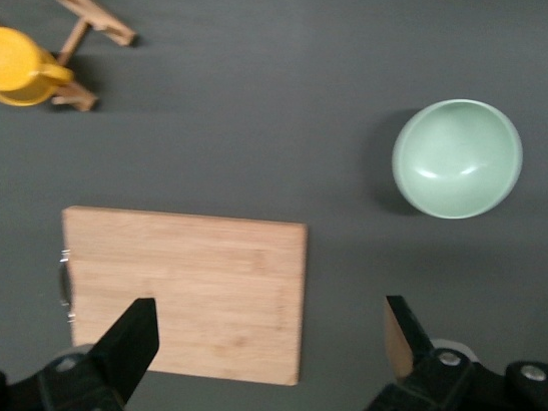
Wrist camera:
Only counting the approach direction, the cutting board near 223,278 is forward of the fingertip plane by 35.3 centimetres.
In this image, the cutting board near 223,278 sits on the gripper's left.
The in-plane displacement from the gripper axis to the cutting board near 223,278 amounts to 8.9 centimetres left and 10.9 centimetres down.
